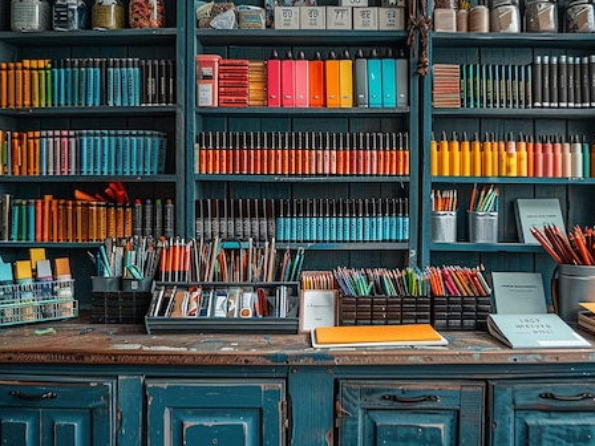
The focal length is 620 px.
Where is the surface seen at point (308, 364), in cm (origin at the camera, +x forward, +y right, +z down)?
(194, 4, 44)

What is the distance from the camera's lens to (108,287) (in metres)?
2.36

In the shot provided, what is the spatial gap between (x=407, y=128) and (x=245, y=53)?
2.78ft

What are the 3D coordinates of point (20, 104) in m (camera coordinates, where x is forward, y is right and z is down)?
(2.79, -1.23, -0.53)

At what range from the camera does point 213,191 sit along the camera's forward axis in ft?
9.68

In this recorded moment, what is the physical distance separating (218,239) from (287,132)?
0.71 m

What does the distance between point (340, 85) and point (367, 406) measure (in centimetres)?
142

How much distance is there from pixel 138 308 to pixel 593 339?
1.62m

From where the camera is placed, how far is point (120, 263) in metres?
2.39

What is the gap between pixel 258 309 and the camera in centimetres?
223

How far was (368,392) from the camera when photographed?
76.2 inches

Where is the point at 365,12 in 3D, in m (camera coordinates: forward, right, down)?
(2.69, 0.30, -0.92)

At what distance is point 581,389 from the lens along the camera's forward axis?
1928 millimetres

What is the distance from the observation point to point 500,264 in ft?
9.58

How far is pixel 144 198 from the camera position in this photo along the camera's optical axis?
2.97m

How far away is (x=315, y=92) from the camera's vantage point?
8.95ft

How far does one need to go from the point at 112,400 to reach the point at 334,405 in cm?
70

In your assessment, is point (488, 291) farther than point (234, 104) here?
No

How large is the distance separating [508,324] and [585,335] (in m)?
0.27

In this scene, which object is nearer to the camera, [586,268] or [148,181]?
[586,268]

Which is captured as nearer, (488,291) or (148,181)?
(488,291)
